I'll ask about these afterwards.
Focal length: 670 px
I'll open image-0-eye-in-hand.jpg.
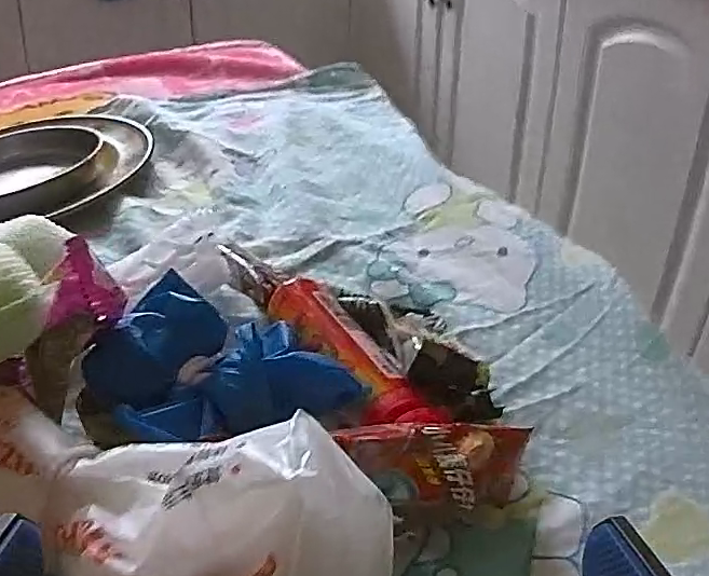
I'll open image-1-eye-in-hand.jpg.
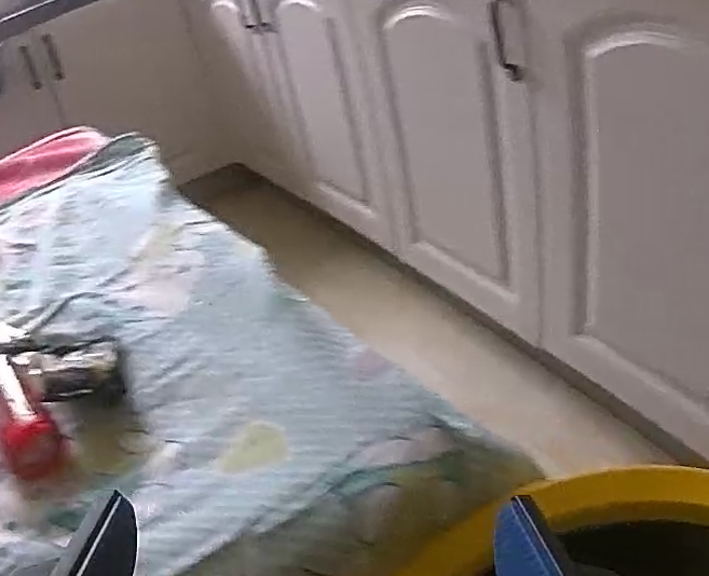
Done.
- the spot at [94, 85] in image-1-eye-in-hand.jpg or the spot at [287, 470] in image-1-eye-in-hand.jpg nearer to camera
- the spot at [287, 470] in image-1-eye-in-hand.jpg
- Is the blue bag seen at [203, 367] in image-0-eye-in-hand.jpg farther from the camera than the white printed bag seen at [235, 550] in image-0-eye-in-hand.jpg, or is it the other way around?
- the blue bag
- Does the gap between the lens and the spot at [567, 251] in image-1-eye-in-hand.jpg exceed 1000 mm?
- no
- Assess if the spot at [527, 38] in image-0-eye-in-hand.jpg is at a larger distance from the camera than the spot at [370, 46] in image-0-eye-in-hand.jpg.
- no
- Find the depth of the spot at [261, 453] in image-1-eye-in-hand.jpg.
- 290 mm
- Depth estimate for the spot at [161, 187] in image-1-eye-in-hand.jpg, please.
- 574 mm
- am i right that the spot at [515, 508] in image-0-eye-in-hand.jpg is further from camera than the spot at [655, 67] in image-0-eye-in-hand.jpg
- no
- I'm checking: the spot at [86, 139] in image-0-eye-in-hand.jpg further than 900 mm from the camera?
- no
